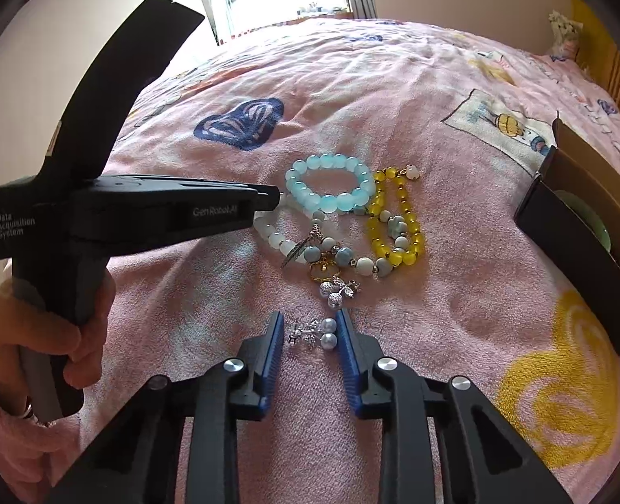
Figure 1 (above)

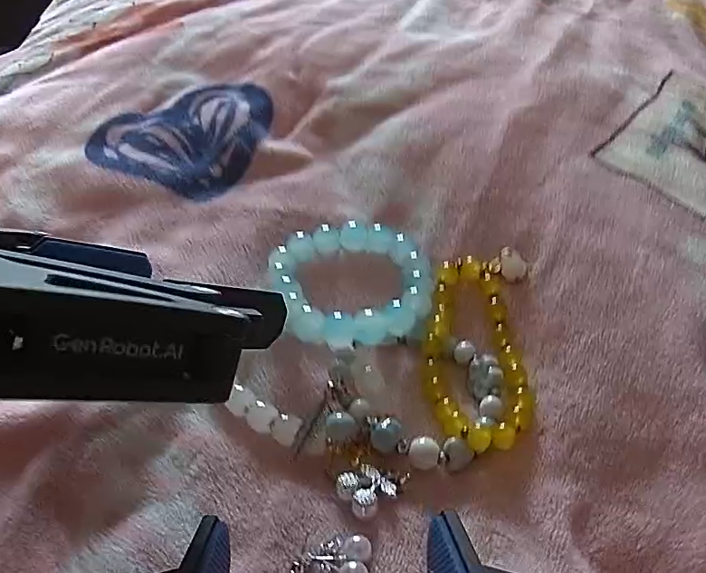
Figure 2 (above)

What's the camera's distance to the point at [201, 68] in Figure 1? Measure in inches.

21.6 inches

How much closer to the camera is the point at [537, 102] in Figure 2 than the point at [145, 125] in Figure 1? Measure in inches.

2.6 inches

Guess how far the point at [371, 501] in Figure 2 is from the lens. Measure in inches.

6.0 inches

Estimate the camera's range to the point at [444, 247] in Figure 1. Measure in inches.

5.2 inches

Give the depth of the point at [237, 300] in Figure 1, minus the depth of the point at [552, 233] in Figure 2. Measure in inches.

-3.1 inches

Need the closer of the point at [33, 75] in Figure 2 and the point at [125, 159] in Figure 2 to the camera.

the point at [125, 159] in Figure 2

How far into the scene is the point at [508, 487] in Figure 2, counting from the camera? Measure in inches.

6.1 inches

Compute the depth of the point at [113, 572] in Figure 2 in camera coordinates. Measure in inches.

5.4 inches

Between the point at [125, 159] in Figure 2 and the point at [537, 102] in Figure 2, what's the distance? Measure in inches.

8.9 inches

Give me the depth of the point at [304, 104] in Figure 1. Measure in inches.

9.9 inches

